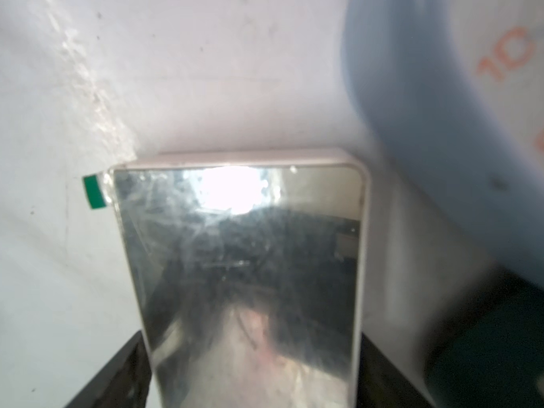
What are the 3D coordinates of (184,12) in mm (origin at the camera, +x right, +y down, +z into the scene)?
(-22, -45, 64)

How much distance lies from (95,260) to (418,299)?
0.11 m

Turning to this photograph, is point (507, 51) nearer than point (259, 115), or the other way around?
point (507, 51)

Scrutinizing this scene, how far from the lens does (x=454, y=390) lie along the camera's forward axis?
8.8cm

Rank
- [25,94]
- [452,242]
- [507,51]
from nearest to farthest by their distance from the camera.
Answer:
[507,51] → [25,94] → [452,242]

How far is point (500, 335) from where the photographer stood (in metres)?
0.09

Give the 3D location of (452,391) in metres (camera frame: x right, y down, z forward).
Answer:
(0.054, 0.053, 0.089)

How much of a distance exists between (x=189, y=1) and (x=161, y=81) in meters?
0.02

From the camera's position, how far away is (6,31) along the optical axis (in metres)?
0.06

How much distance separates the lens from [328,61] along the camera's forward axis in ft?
0.23

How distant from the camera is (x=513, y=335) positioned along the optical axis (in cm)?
8.3

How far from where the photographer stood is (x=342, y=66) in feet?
0.23

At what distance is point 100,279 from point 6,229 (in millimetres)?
33

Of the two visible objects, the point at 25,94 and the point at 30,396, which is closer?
the point at 25,94

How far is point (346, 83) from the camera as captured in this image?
72mm

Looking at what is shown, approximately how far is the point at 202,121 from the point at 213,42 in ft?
0.06

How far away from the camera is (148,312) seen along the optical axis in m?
0.07
